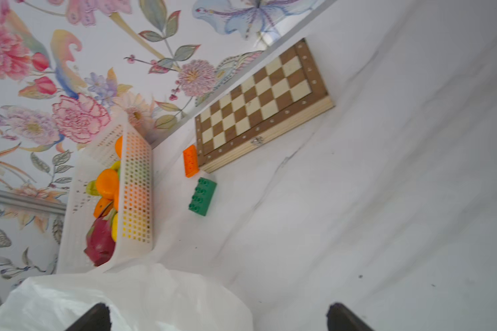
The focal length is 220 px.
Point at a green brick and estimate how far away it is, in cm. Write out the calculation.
Location: (201, 200)
Edge pixels: (196, 212), (208, 179)
Span in the image = sqrt((208 - 196)**2 + (212 - 179)**2) = 35 px
True span ~ 6.1 cm
Depth = focal length * true span / span in the image = 220 * 6.1 / 35 = 38.3 cm
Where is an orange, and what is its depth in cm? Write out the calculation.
Location: (107, 182)
Edge pixels: (101, 195), (114, 170)
Span in the image = sqrt((114 - 101)**2 + (195 - 170)**2) = 28 px
True span ~ 6.7 cm
Depth = focal length * true span / span in the image = 220 * 6.7 / 28 = 52.6 cm
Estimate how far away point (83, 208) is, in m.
0.613
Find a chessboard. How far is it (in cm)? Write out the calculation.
Location: (280, 97)
Edge pixels: (196, 138), (319, 72)
Span in the image = sqrt((319 - 196)**2 + (138 - 72)**2) = 140 px
True span ~ 23.6 cm
Depth = focal length * true span / span in the image = 220 * 23.6 / 140 = 37.1 cm
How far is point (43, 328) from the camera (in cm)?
23.1
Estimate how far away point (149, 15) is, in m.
0.406
